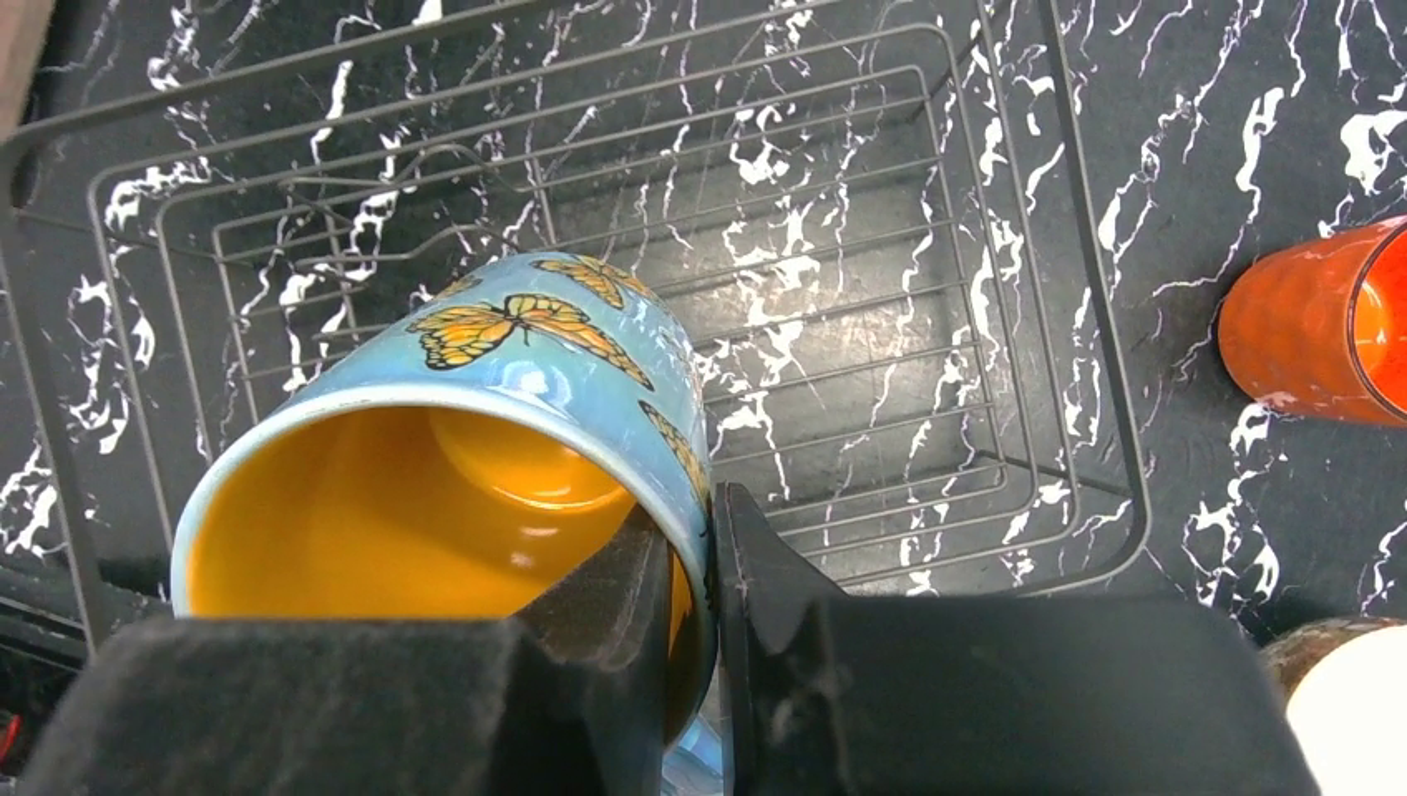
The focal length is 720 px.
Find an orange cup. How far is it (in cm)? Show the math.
Position in the image: (1311, 335)
Edges: (1312, 242), (1312, 415)
Size in the image = 415 - 242 = 173 px
Actual size ≈ 7.7 cm
Depth = focal length * actual size / size in the image = 720 * 7.7 / 173 = 32.0 cm
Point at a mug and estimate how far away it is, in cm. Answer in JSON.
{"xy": [452, 468], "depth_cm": 17.8}
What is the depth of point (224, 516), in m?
0.112
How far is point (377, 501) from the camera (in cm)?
15.8
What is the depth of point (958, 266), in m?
0.367
